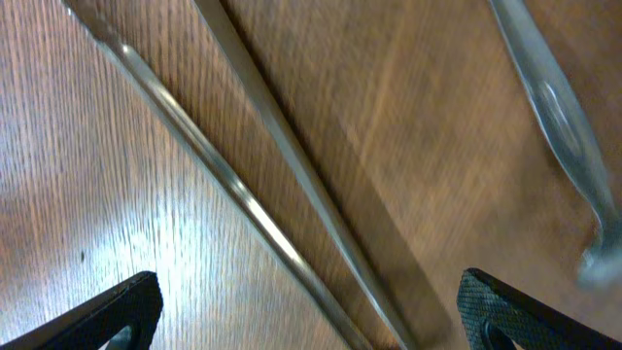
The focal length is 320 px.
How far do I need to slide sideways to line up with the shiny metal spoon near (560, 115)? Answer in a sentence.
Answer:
The lateral shift required before the jaws line up with the shiny metal spoon near (560, 115) is 7.7 cm to the right.
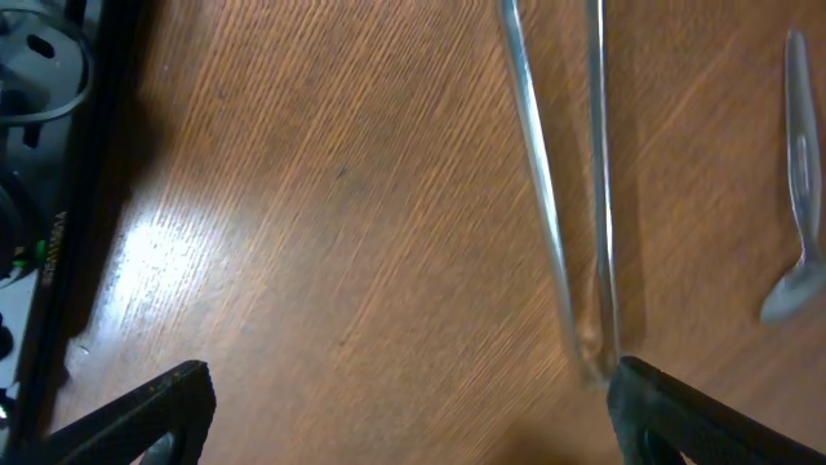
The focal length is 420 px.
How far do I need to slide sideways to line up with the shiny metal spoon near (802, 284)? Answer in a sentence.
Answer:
The lateral shift required before the jaws line up with the shiny metal spoon near (802, 284) is 18.3 cm to the right.
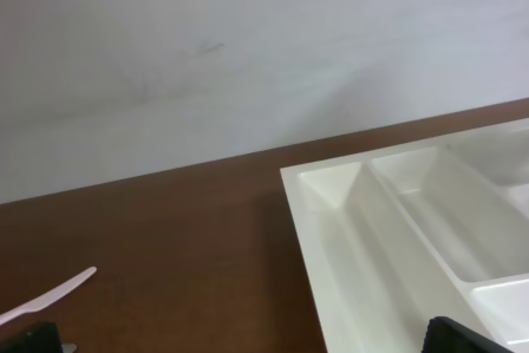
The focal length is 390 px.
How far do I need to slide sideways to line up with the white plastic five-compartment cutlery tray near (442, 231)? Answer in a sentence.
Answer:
The lateral shift required before the jaws line up with the white plastic five-compartment cutlery tray near (442, 231) is 18.7 cm to the right.
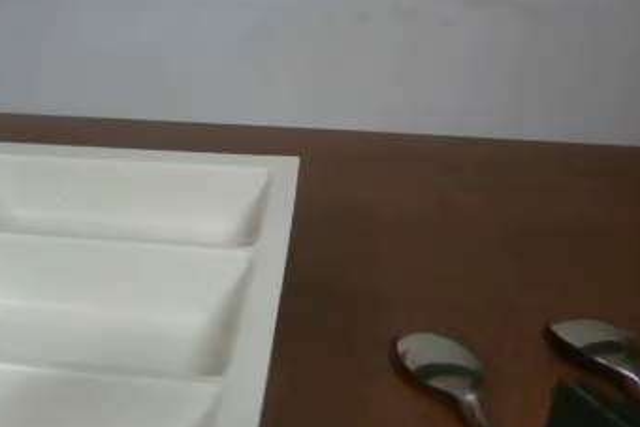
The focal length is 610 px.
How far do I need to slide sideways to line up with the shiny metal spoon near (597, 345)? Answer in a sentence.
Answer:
The lateral shift required before the jaws line up with the shiny metal spoon near (597, 345) is 19.5 cm to the right.
